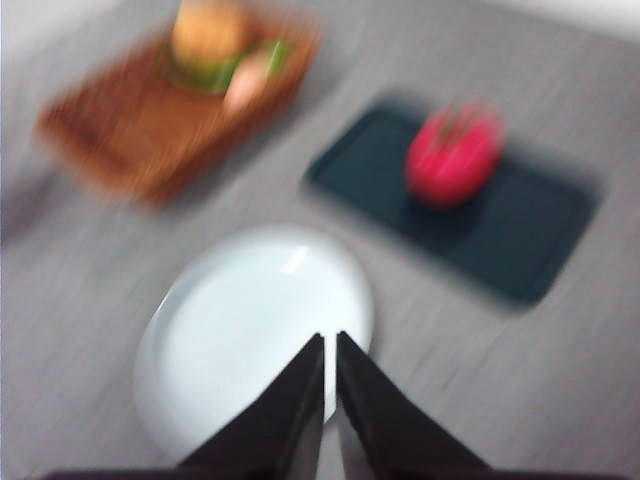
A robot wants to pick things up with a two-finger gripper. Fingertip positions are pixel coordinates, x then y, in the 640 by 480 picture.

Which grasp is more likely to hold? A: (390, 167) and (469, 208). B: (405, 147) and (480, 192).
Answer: B

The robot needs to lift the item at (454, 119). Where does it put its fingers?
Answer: [[404, 154], [501, 166]]

